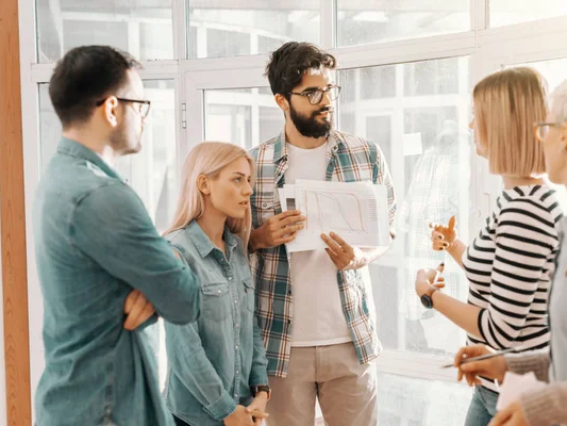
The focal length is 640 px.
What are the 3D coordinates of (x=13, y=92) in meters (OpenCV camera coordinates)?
(-1.18, -0.53, 2.81)

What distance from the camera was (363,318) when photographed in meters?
2.16

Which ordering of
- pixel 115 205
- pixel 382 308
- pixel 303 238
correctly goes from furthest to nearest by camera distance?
pixel 382 308
pixel 303 238
pixel 115 205

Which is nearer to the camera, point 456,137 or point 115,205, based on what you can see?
point 115,205

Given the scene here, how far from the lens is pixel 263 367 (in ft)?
6.47

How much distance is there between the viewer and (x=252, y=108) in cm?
286

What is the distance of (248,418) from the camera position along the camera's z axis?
183 centimetres

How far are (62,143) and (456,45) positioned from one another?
1457mm

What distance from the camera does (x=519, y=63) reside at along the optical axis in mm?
2076

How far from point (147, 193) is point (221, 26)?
2.76 feet

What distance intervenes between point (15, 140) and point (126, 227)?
1736 millimetres

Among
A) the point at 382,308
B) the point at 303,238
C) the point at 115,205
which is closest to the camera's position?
the point at 115,205

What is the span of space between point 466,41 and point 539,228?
1075 millimetres

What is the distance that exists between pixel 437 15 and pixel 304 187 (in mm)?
889

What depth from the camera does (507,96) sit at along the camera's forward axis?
149 centimetres

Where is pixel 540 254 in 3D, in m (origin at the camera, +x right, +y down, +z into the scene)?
(0.56, 0.09, 1.38)

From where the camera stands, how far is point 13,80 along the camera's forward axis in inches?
111

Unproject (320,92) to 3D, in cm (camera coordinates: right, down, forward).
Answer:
(13, -41, 217)

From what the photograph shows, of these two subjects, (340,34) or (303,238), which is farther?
(340,34)

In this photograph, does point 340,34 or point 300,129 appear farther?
point 340,34

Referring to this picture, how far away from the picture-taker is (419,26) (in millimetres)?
2441

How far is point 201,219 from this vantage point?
1966mm

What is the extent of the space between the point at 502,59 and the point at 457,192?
0.51 metres
